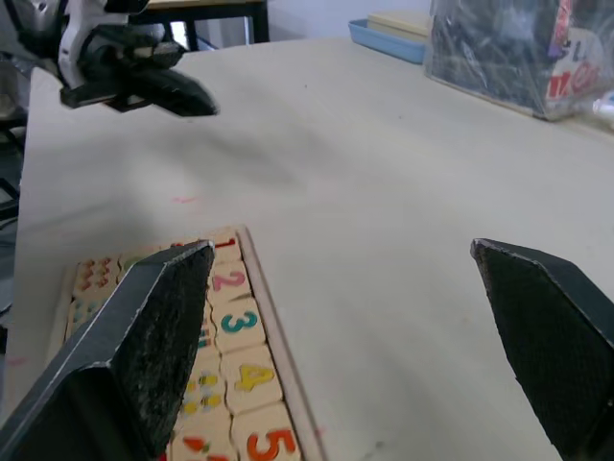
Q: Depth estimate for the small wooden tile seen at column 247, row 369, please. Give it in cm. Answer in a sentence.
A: The small wooden tile seen at column 247, row 369 sits 20.1 cm from the camera.
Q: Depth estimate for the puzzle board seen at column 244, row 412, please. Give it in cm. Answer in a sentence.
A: The puzzle board seen at column 244, row 412 sits 18.4 cm from the camera.
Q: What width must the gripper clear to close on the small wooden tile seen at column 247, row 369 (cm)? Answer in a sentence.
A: From the image, the width of the small wooden tile seen at column 247, row 369 is estimated at 2.6 cm.
